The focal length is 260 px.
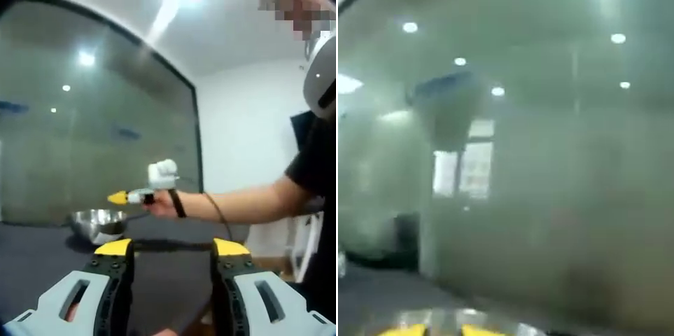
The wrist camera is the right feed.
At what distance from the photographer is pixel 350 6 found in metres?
1.229

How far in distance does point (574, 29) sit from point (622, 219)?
445 millimetres

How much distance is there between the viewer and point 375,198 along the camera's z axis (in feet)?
2.614

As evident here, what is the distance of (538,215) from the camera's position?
53.4cm

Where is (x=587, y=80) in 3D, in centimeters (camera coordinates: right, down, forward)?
(18.7, -19.5, 52.2)

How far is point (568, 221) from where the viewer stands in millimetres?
503

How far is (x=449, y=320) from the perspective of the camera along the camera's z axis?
220 millimetres

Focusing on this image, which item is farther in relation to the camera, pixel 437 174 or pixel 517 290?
pixel 437 174

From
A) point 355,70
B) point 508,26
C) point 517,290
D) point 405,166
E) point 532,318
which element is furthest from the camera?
point 355,70

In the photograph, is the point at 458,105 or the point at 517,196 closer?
the point at 517,196

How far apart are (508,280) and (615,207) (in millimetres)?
288

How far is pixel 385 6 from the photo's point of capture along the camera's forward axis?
3.173 feet

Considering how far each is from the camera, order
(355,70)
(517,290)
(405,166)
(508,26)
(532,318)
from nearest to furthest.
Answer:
(532,318) < (517,290) < (508,26) < (405,166) < (355,70)

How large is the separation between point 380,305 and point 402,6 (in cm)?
113.0

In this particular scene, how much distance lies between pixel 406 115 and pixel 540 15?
51.7 centimetres

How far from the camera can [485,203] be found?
59.4 cm

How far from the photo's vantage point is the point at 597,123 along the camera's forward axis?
1.651 feet

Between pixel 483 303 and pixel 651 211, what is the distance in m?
0.392

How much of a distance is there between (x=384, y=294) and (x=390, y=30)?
101.2cm

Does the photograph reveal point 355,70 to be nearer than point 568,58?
No

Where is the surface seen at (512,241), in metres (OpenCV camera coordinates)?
(0.018, 0.161, 0.552)

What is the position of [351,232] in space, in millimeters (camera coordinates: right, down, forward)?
(-609, 248, 853)

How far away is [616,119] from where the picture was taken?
48.4 cm
